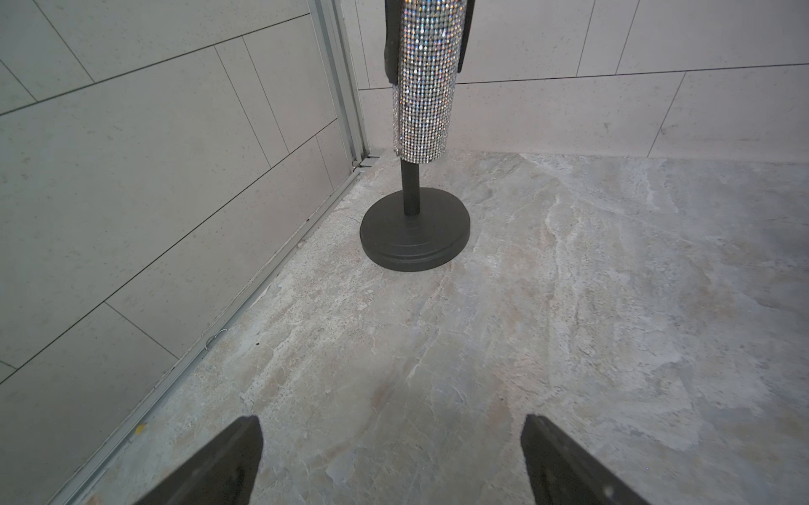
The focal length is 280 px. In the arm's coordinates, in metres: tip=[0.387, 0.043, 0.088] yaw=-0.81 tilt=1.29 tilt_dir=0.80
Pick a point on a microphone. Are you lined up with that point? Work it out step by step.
Microphone: at (422, 79)
Spot straight below the gripper: (415, 483)
Error right in the image: about 0.025 m
Error up in the image: about 0.143 m
Image right, in the arm's axes = (cos(yaw), sin(yaw)) = (cos(-0.81), sin(-0.81)) = (0.689, -0.724)
Image up, in the arm's axes = (-sin(yaw), cos(yaw)) = (0.724, 0.689)
Move = error right * image right + error up * image up = 0.025 * (0.689, -0.724) + 0.143 * (0.724, 0.689) = (0.121, 0.080) m
New position = tip + move = (0.387, 0.043) + (0.121, 0.080) = (0.508, 0.123) m
Length of the move = sqrt(0.121^2 + 0.080^2) = 0.145 m
Lined up (within 0.02 m)? 0.145 >= 0.02, so no
